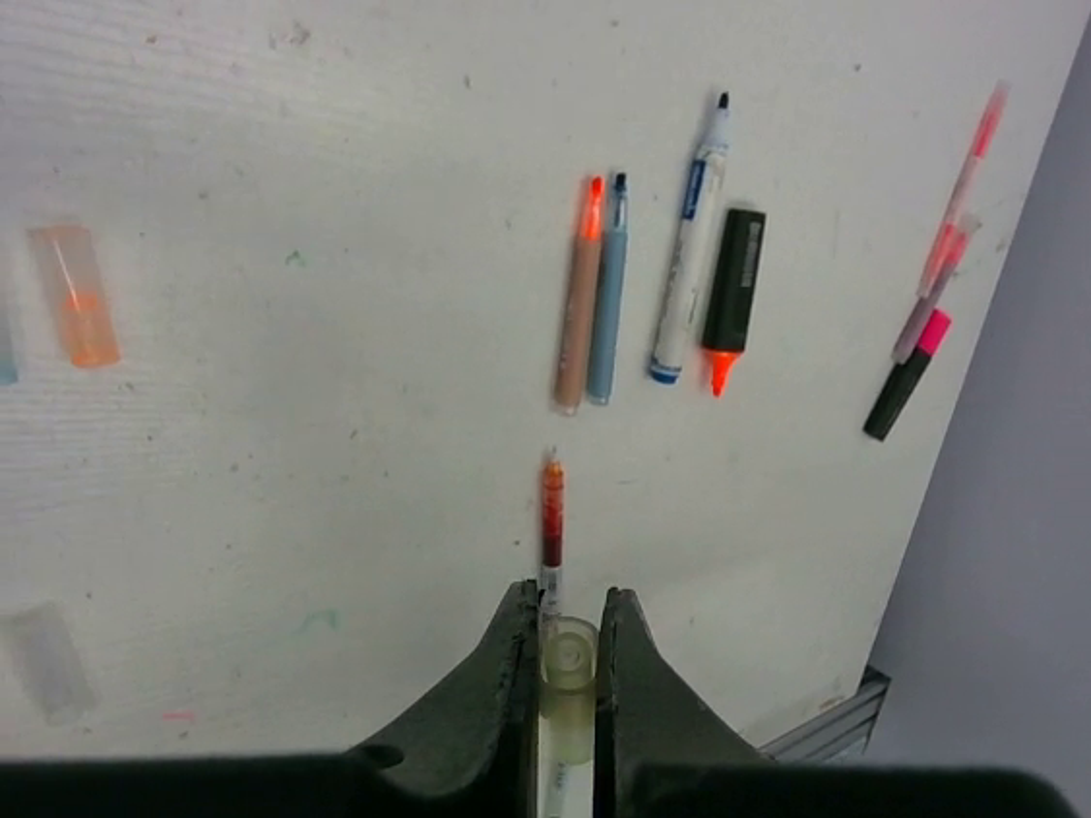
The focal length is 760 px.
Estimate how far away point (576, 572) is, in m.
0.412
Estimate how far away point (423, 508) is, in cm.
32.9
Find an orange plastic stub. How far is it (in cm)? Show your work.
Position in the image: (62, 247)
Endpoints: (58, 228), (93, 367)
Apparent span = sqrt((93 - 58)^2 + (367 - 228)^2) = 143 px
True span ≈ 4.0 cm
Distance from the camera = focal length * true span / apparent span = 760 * 4.0 / 143 = 21.3 cm
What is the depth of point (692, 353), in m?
0.410
